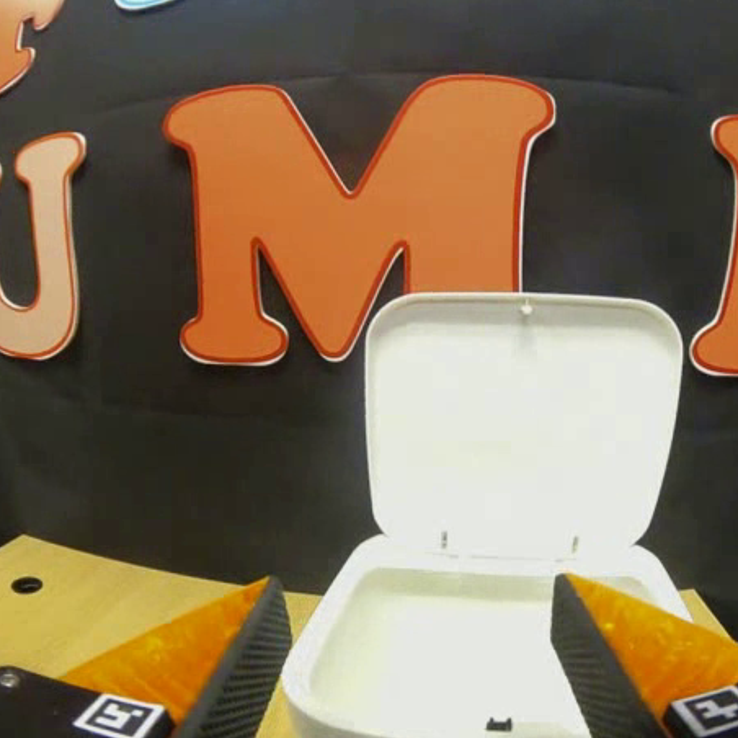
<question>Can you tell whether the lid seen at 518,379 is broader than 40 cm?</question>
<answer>no</answer>
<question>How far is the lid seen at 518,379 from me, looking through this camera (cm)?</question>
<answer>28.9 cm</answer>
